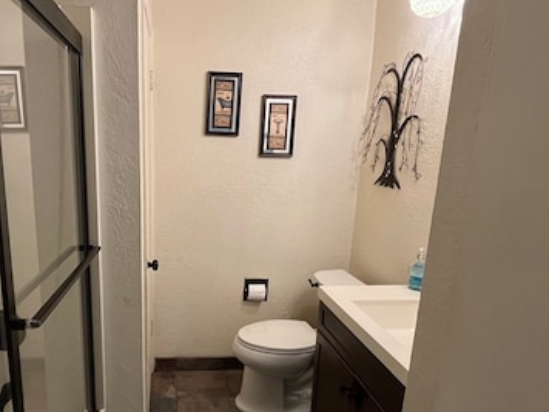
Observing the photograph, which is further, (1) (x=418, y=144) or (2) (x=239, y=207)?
(2) (x=239, y=207)

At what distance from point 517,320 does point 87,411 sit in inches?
60.5

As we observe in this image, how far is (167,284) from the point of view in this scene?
97.9 inches

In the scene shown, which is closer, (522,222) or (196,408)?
(522,222)

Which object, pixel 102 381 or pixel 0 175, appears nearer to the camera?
pixel 0 175

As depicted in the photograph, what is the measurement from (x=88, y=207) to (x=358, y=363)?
1.14 metres

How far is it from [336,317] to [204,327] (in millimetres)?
1220

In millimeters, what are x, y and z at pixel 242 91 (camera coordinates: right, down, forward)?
(-214, -660, 2436)

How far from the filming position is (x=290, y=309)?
8.90ft

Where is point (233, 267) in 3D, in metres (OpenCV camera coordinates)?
(-0.29, 0.41, 2.58)

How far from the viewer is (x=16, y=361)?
85cm

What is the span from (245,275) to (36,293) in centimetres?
161

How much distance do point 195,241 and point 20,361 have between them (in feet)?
5.14

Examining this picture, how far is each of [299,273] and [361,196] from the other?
62cm

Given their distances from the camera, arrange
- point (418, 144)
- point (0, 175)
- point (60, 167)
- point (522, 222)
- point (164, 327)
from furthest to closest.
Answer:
point (164, 327)
point (418, 144)
point (60, 167)
point (0, 175)
point (522, 222)

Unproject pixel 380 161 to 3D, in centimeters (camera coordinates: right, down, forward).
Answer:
(56, -24, 244)

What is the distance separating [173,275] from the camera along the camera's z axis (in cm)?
249

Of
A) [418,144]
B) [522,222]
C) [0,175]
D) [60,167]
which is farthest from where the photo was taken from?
[418,144]

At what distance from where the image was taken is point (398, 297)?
180 centimetres

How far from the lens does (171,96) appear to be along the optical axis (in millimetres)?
2337

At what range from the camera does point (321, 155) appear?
8.55 feet

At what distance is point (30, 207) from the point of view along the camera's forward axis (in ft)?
3.97

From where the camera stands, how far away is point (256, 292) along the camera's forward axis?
8.51ft
